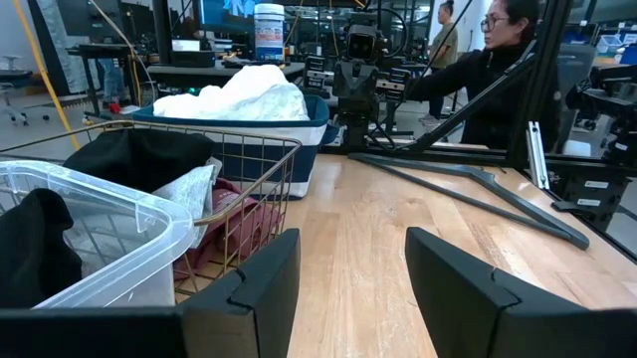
how much to nudge the hand left or right for the maroon cloth at pixel (249, 237)
(in inches)
From here, 3.5 inches to the left.

Tell me how far the end effector's fingertips are from the black cloth at pixel (137, 158). (in inches)
Around 12.4 inches to the black cloth at pixel (137, 158).

Along the viewing direction, how far away is the maroon cloth at pixel (249, 237)? (in inches)
13.8 inches.

